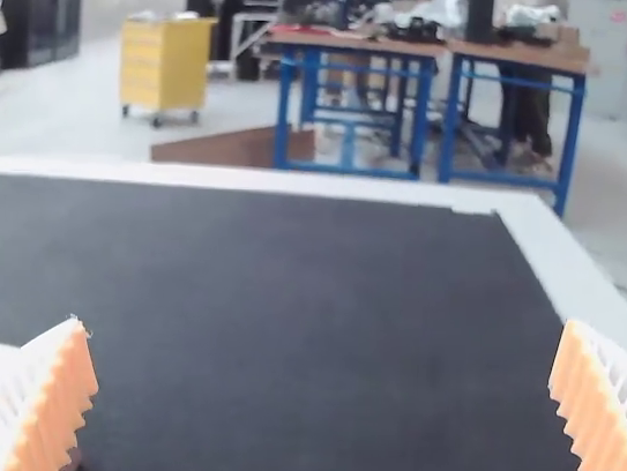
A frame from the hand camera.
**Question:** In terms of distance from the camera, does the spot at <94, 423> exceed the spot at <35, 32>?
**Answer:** No.

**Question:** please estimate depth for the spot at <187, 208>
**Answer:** It's 0.91 meters away.

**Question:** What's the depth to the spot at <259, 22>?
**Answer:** The spot at <259, 22> sits about 6.92 meters away.

